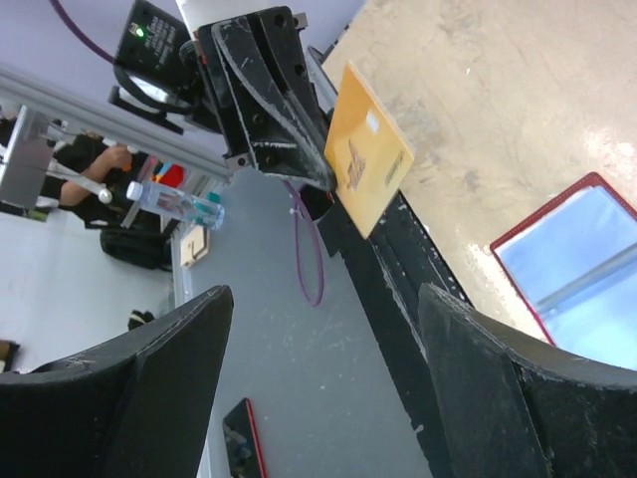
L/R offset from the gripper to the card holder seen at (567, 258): Right: 191 millimetres
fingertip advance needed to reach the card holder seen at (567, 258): 105 millimetres
